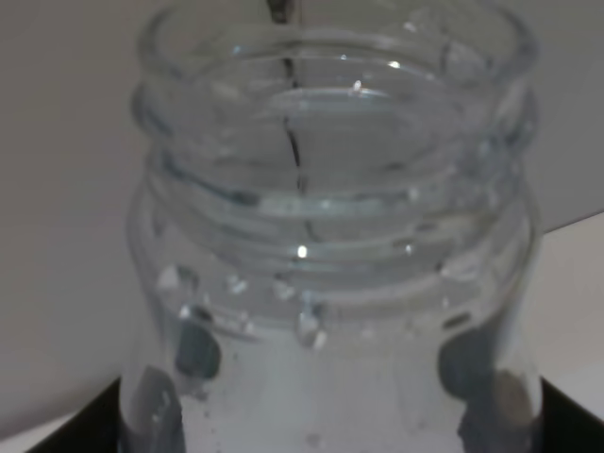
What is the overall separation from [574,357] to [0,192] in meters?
0.28

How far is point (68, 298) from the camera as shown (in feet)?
0.96

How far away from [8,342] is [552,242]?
0.33 m

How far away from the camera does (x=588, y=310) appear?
1.052 feet

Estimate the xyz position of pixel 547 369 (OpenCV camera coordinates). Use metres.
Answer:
(0.119, 0.069, 0.287)

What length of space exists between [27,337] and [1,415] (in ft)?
0.16

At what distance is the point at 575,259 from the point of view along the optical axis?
36.2cm

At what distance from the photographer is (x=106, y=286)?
29.6 centimetres

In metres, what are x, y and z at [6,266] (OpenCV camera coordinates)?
(-0.141, 0.017, 0.271)

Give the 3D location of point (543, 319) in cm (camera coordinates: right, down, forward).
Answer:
(13.0, 4.9, 31.9)

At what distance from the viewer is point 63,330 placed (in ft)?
0.99

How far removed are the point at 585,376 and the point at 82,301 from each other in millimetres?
254

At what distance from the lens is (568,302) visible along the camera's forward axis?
32.8cm

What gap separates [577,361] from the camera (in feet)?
0.95

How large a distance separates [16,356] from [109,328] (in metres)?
0.05

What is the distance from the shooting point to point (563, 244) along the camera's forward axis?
0.38 m

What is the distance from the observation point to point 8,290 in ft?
0.92
